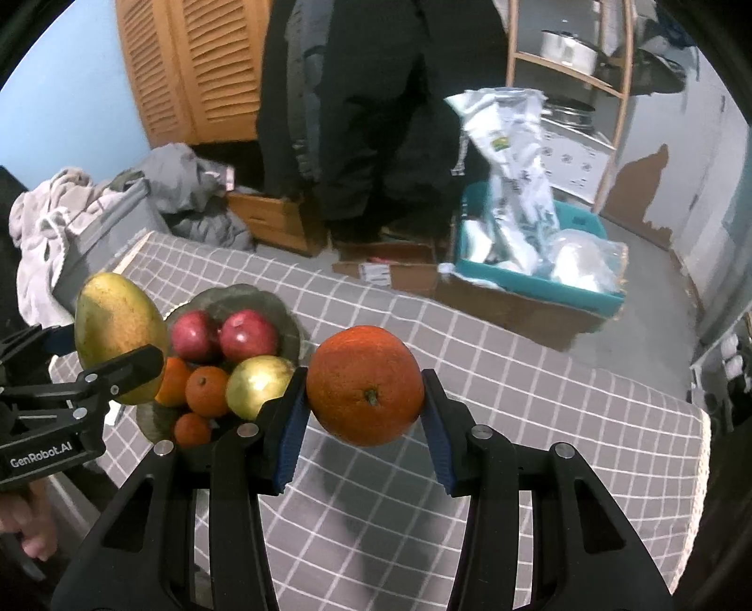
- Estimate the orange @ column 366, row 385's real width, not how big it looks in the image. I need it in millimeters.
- About 40 mm, judging by the image.
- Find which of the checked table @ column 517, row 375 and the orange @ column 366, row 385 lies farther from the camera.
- The checked table sits farther back.
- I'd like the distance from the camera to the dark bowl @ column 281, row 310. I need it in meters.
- It's about 0.340 m away.
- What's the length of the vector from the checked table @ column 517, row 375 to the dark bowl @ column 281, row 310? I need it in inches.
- Approximately 11.5 in.
